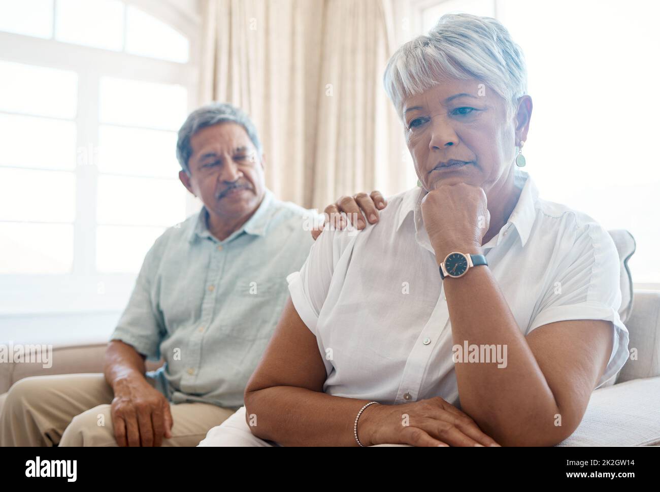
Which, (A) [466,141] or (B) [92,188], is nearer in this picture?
(A) [466,141]

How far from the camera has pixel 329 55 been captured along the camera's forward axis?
3.57 meters

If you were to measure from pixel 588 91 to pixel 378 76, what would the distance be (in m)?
1.22

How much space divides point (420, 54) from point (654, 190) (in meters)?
1.63

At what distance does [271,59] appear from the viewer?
11.2 feet

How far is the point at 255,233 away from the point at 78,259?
177 centimetres

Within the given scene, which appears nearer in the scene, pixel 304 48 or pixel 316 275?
pixel 316 275

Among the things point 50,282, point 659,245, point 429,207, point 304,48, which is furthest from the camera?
point 304,48

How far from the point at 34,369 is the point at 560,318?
1639 millimetres

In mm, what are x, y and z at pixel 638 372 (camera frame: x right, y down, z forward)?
(741, 305, 1358)

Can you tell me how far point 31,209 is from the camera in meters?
2.99

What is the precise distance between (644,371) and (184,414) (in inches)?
46.1

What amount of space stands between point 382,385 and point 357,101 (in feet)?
8.42

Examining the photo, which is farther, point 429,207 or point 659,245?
point 659,245

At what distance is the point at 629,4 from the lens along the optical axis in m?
2.37

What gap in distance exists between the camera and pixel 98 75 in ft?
10.3

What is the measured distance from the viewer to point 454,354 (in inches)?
36.1

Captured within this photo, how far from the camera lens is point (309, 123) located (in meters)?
3.70

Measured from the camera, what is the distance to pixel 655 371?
1.35m

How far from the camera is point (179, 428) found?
1.50m

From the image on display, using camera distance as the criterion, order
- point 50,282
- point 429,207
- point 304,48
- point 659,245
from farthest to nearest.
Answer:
point 304,48, point 50,282, point 659,245, point 429,207

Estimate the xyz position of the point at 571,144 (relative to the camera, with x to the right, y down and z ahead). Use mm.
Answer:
(1098, -459, 2570)

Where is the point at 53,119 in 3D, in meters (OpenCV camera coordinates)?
(-1.49, -0.68, 3.03)
